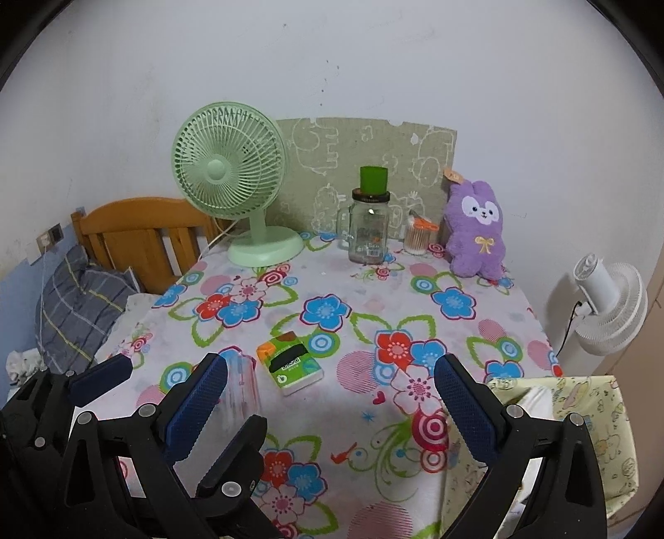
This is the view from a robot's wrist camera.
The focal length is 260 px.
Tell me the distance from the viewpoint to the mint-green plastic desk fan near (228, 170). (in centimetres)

35.0 cm

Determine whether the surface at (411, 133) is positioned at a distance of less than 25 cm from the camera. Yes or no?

no

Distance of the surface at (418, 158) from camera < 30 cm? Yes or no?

no

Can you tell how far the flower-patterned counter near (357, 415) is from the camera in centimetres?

24.9 cm

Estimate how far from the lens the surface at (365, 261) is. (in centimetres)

49.4 cm

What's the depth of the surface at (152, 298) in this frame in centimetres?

55.4 cm

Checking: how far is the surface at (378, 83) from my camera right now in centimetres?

41.2 cm

